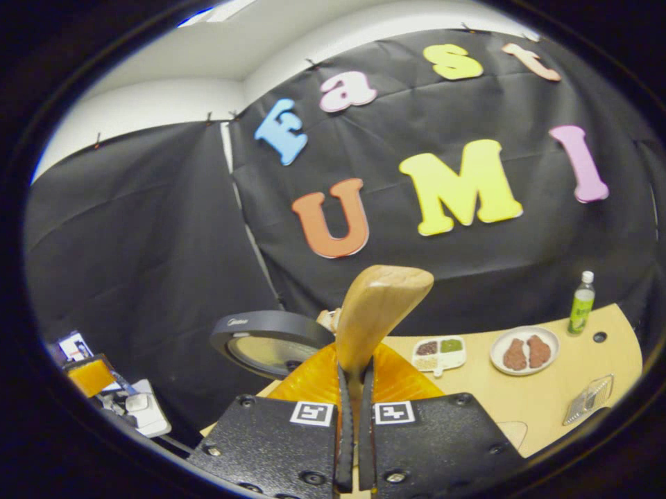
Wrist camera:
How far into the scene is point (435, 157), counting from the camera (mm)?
621 millimetres.
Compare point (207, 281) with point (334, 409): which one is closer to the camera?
Point (334, 409).
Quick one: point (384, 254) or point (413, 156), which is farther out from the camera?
Point (384, 254).
